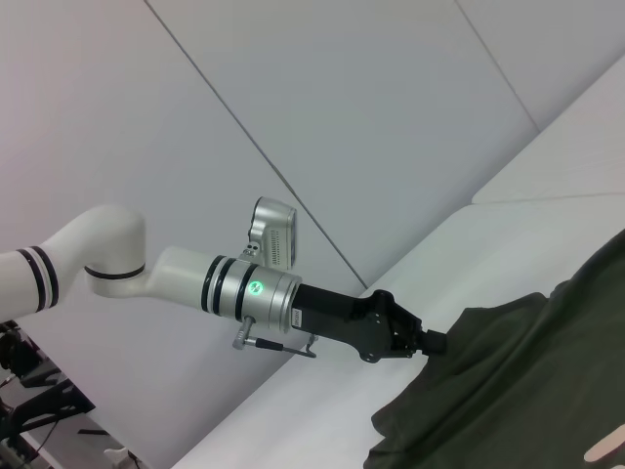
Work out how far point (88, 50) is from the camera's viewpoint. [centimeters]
79.1 cm.
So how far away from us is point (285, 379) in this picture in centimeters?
82.3 cm.
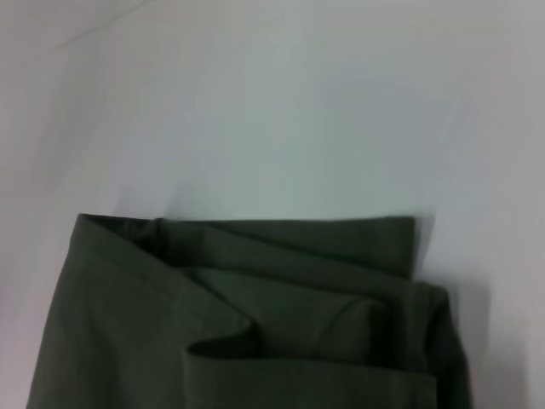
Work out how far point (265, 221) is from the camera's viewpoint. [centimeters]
29.9 cm.
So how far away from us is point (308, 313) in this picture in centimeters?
24.6 cm.
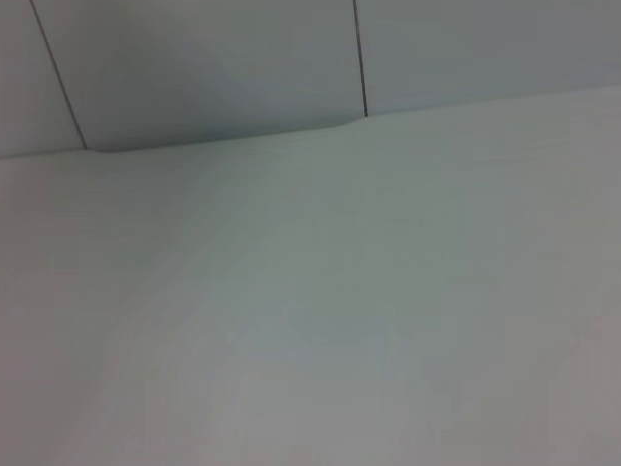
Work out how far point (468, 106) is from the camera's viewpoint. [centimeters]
83.1 cm.
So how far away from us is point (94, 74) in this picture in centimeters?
82.0 cm.
